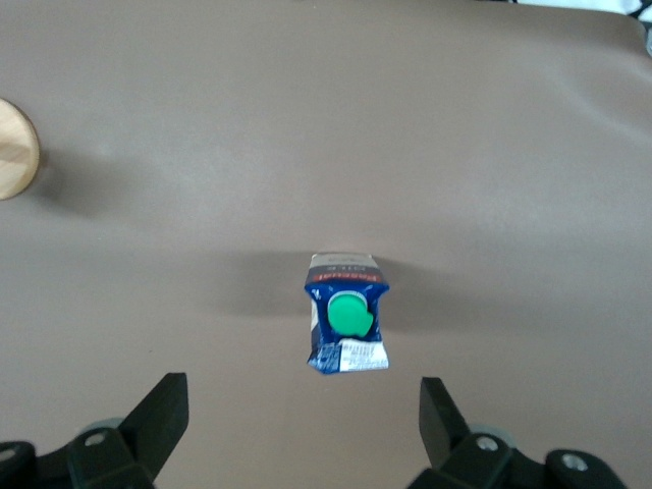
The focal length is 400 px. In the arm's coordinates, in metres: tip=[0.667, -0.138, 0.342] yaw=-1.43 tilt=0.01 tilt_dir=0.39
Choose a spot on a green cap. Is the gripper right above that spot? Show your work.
Green cap: at (349, 318)
Going straight down, the gripper lands at: (317, 311)
Offset right in the picture ≈ 0.027 m
Offset up in the picture ≈ -0.005 m
Picture right, in the arm's axes = (cos(yaw), sin(yaw)) = (cos(-1.43), sin(-1.43)) = (0.140, -0.990)
Picture up, in the arm's axes = (-sin(yaw), cos(yaw)) = (0.990, 0.140)
Move = offset right · picture right + offset up · picture up = 0.027 · (0.140, -0.990) + (-0.005) · (0.990, 0.140) = (-0.001, -0.027) m
Goal = tip + move = (0.667, -0.138) + (-0.001, -0.027) = (0.666, -0.165) m
Distance to move = √((-0.001)² + (-0.027)²) = 0.027 m
Lined up (within 0.02 m)? 0.027 ≥ 0.02, so no
